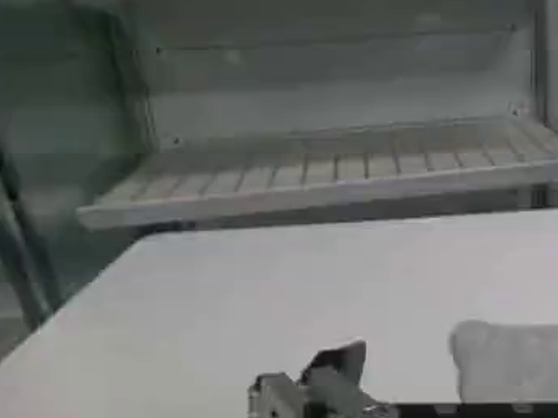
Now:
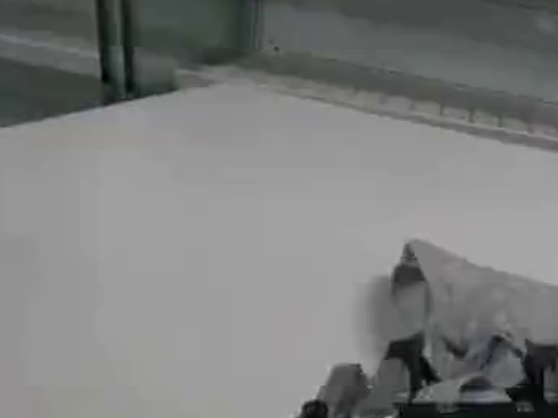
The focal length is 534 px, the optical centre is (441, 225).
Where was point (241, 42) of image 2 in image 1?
[133, 142]
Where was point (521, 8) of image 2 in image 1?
[413, 37]
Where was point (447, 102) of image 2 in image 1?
[369, 153]
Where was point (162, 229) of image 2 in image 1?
out of view
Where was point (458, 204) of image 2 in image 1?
[437, 333]
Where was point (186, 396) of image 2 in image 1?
out of view
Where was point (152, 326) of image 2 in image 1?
out of view
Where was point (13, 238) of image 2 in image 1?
out of view
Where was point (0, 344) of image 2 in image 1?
out of view
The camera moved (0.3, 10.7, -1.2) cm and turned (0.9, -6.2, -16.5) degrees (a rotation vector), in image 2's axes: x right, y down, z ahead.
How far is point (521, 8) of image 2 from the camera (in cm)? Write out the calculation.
Match in image 1: (413, 37)
Lens distortion: small
Without the rotation = (413, 37) rotated by (-0.9, 6.2, 16.5) degrees = (523, 53)
Disparity in y = 53 - 8 = 45 px
Pixels from centre = 53 - 225 = -172 px
Depth = (focal length * move down - pixels from centre * move ahead) / disparity = (534 * 10.7 - (-172) * (-1.2)) / 45 = (5713.8 - 206.4) / 45 = 5507.4 / 45 = 122.4 cm
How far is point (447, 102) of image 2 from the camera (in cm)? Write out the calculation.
Match in image 1: (369, 153)
Lens distortion: small
Without the rotation = (369, 153) rotated by (-0.9, 6.2, 16.5) degrees = (448, 153)
Disparity in y = 153 - 102 = 51 px
Pixels from centre = 153 - 225 = -72 px
Depth = (focal length * move down - pixels from centre * move ahead) / disparity = (534 * 10.7 - (-72) * (-1.2)) / 51 = (5713.8 - 86.4) / 51 = 5627.4 / 51 = 110.3 cm
